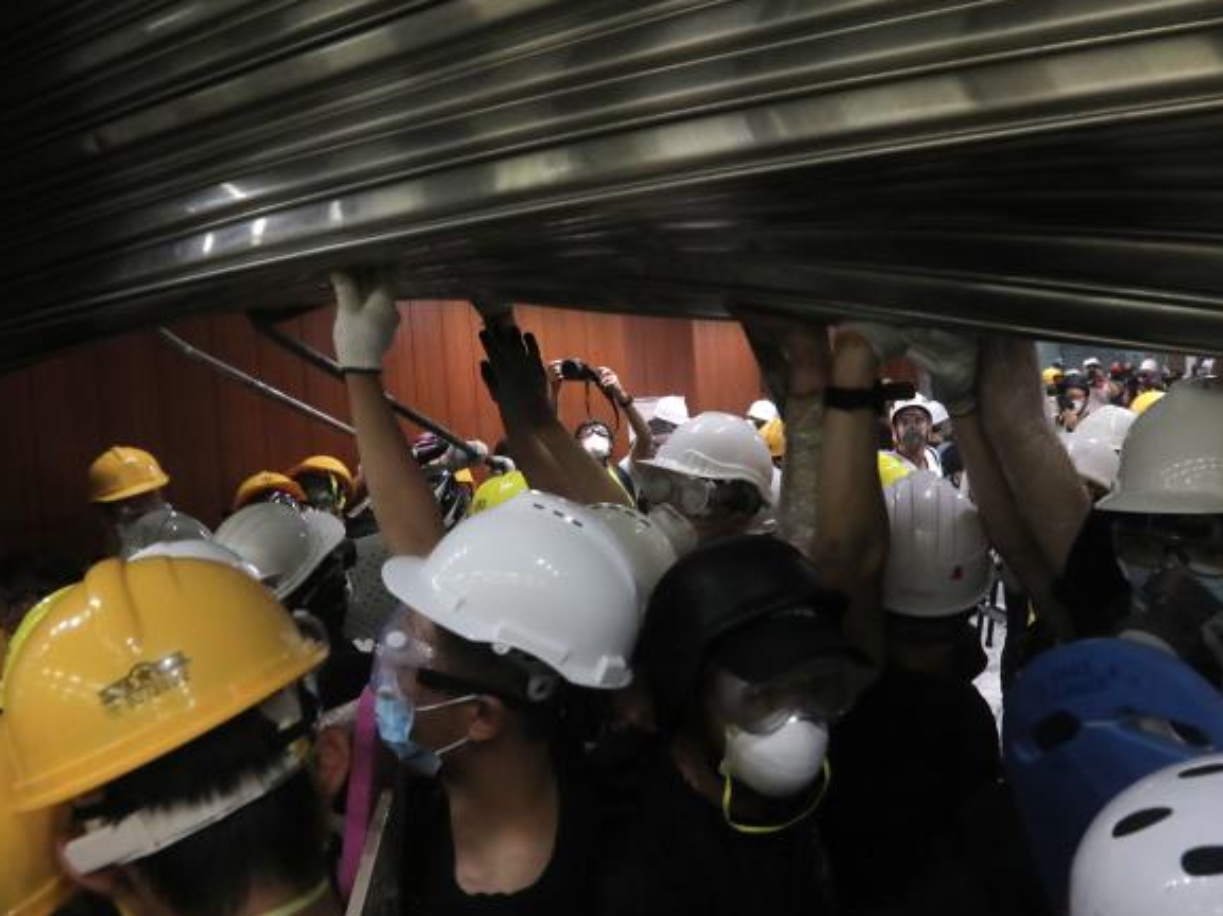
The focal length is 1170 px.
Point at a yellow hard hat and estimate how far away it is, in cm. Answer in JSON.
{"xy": [140, 668], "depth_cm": 98.3}
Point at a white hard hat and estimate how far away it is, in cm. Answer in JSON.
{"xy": [533, 586], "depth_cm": 119.2}
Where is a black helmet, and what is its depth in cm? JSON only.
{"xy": [719, 611], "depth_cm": 117.6}
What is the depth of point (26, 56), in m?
1.44
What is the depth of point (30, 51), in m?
1.43
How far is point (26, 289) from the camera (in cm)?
150.7
